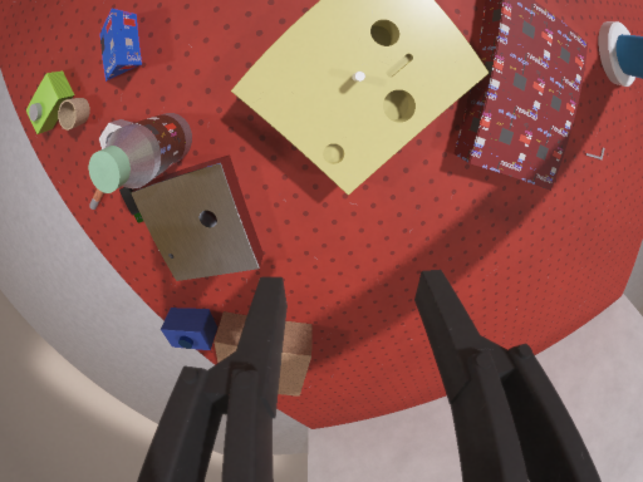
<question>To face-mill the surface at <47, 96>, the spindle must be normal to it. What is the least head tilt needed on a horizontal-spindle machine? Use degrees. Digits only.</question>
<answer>89</answer>
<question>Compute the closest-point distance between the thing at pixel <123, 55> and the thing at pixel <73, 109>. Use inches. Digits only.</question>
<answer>1.4</answer>
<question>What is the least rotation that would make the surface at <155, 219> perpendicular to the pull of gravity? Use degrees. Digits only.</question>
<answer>0</answer>
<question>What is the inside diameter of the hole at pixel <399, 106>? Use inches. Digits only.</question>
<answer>1.0</answer>
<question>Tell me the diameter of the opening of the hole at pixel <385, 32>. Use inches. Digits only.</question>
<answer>0.8</answer>
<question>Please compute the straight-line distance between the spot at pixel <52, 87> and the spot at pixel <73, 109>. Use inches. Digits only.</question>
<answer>1.6</answer>
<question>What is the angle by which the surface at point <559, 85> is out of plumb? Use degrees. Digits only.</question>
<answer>90</answer>
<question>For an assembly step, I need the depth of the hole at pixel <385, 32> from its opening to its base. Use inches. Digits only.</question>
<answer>0.9</answer>
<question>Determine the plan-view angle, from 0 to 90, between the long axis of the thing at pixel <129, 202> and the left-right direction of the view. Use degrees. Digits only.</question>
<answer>76</answer>
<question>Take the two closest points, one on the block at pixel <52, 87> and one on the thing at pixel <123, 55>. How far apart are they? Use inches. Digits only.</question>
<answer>2.1</answer>
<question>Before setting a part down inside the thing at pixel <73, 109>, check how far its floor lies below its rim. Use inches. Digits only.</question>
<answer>0.8</answer>
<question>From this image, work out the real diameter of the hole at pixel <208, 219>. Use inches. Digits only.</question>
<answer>0.7</answer>
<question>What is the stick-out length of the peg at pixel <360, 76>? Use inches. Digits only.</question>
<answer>0.7</answer>
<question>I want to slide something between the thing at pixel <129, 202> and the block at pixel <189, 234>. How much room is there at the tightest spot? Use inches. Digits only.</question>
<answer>0.6</answer>
